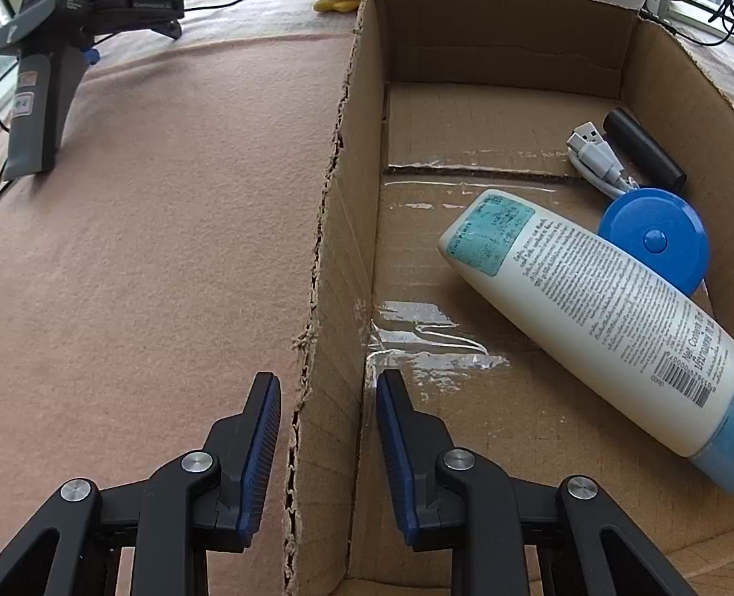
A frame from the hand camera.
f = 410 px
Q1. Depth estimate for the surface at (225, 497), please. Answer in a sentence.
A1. In camera coordinates, the surface at (225, 497) has a depth of 71 millimetres.

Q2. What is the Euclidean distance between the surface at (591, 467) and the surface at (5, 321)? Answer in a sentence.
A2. The straight-line distance between the surface at (591, 467) and the surface at (5, 321) is 277 millimetres.

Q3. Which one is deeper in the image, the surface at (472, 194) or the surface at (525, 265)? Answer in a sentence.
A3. Depth comparison of the surface at (525, 265) and the surface at (472, 194): the farther is the surface at (472, 194).

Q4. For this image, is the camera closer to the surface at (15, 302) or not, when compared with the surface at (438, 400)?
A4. no

